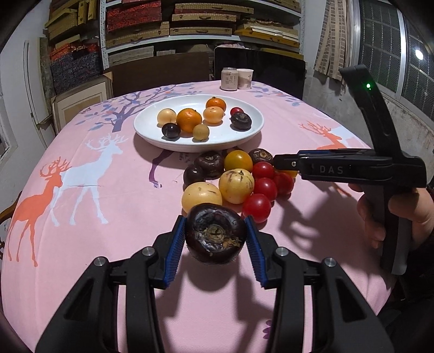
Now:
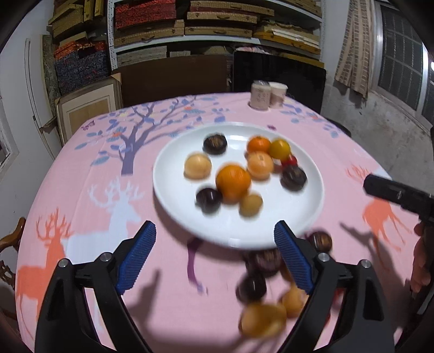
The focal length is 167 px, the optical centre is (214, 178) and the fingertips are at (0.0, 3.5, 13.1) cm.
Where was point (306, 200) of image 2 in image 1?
[247, 132]
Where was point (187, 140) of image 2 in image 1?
[161, 105]
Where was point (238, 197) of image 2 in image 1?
[191, 127]
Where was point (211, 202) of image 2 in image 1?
[170, 131]
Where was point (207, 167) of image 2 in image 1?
[173, 115]
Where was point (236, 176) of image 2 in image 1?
[189, 113]
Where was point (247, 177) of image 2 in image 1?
[198, 115]
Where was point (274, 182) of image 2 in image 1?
[225, 125]
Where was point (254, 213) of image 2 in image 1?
[204, 138]
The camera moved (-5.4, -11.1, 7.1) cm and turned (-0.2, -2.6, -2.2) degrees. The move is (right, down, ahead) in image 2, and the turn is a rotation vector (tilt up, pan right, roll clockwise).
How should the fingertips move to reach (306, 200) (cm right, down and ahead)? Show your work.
Match in image 1: (247, 132)
Lens distortion: noticeable, but triangulation still works here
Without the rotation = (247, 132) rotated by (0.2, 2.6, 2.2) degrees = (257, 132)
Parallax in y = 132 - 200 = -68 px
Pixels from centre = 132 - 178 = -46 px
Depth = (focal length × move down - pixels from centre × move ahead) / parallax = (167 × (-11.1) - (-46) × 7.1) / (-68) = (-1853.7 - (-326.6)) / (-68) = -1527.1 / (-68) = 22.5 cm
Right of the camera ≈ 14.0 cm
Down from the camera ≈ 3.3 cm
From the fingertips = (right, down, depth) - fingertips = (14.0, 3.3, 22.5) - (0.0, 3.5, 13.1) = (14.0, -0.2, 9.4) cm
Between the fingers? no
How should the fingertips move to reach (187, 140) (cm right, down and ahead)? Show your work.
Match in image 1: (161, 105)
Lens distortion: too large to triangulate
Estimated depth ≈ 29.5 cm
Right of the camera ≈ -5.0 cm
Down from the camera ≈ -7.0 cm
From the fingertips = (right, down, depth) - fingertips = (-5.0, -7.0, 29.5) - (0.0, 3.5, 13.1) = (-5.0, -10.5, 16.4) cm
Between the fingers? no
